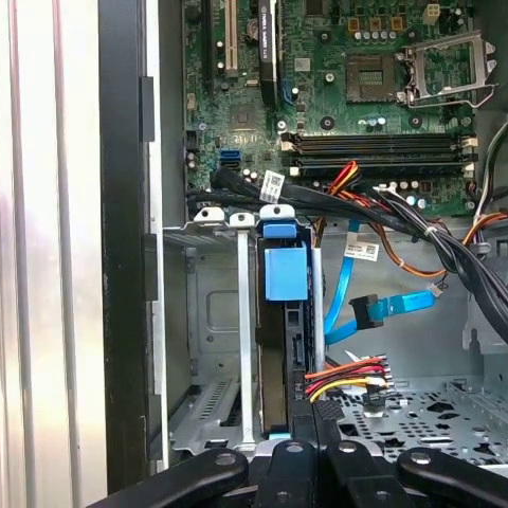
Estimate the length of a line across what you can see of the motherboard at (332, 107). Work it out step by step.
Actual size ≈ 24.3 cm
Opposite edges: (185, 107), (473, 107)
Size in the image = 473 − 185 = 288 px
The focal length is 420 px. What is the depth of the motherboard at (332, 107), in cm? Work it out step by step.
Depth = focal length × actual size ÷ size in the image = 420 × 24.3 ÷ 288 = 35.4 cm
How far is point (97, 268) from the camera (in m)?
0.368
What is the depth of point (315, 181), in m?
0.343
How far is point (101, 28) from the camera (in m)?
0.195
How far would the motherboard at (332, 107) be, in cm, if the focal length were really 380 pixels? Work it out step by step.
Depth = focal length × actual size ÷ size in the image = 380 × 24.3 ÷ 288 = 32.1 cm
